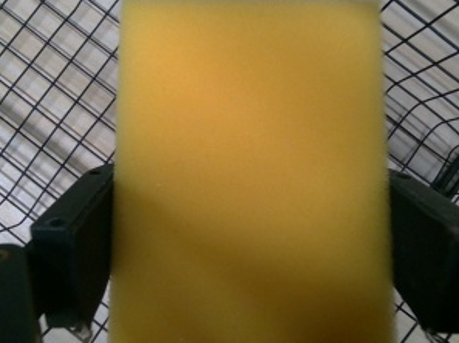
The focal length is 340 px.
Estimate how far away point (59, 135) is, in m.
0.146
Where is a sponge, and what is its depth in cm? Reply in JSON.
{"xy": [254, 173], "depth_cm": 7.8}
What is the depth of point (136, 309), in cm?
7.7
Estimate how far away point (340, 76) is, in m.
0.079
